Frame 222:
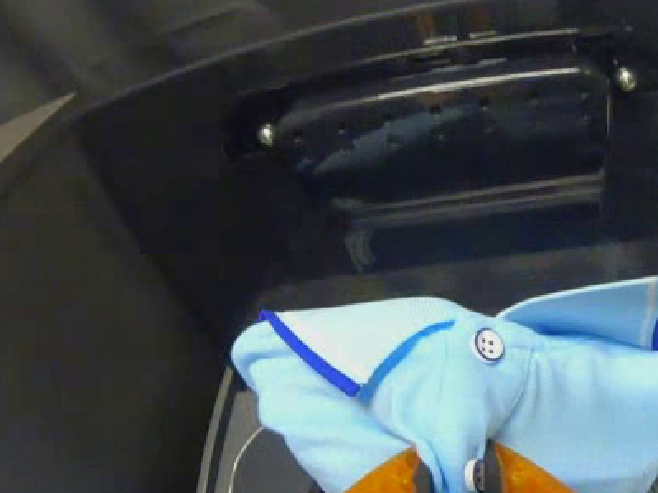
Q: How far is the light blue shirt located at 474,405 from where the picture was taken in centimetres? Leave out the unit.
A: 13.8
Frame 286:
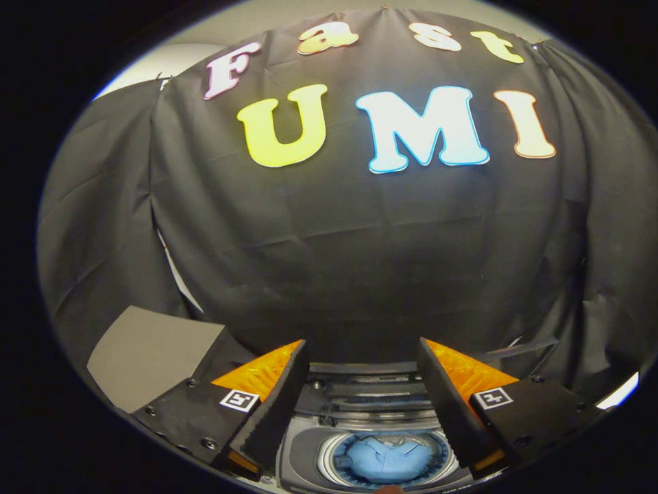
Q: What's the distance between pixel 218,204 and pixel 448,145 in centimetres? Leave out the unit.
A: 76.2
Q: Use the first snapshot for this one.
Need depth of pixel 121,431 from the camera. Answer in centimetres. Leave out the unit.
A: 27.9
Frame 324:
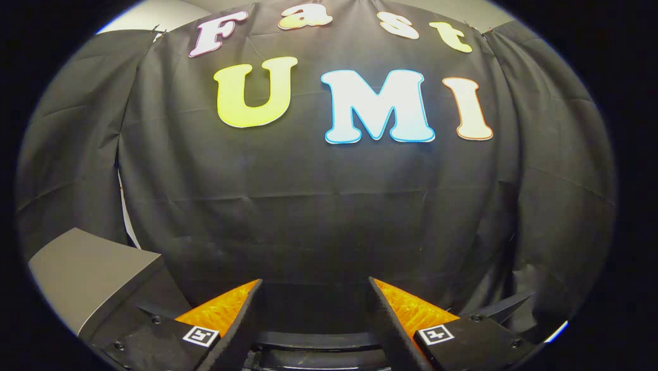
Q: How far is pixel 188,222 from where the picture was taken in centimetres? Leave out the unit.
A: 61.9
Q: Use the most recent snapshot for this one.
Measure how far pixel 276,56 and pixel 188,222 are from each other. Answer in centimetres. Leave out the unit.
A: 78.7
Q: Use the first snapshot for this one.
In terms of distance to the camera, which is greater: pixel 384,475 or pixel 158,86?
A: pixel 158,86
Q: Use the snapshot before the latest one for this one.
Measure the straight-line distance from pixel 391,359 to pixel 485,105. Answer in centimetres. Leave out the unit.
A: 114.8
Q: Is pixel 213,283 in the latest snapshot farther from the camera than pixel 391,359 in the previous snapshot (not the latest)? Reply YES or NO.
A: NO
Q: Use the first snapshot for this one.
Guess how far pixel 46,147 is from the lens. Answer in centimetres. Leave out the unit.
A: 27.2
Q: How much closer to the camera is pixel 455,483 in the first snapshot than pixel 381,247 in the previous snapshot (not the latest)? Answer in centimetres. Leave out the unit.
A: 52.9
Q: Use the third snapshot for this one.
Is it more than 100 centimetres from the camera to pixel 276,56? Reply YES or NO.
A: NO
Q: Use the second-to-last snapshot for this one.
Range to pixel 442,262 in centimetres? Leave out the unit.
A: 61.0
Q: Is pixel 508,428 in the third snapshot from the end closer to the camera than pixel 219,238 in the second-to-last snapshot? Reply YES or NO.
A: YES
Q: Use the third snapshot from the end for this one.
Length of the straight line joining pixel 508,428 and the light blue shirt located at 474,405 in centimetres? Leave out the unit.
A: 1.5
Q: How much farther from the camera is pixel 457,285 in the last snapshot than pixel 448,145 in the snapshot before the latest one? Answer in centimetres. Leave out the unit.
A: 19.9
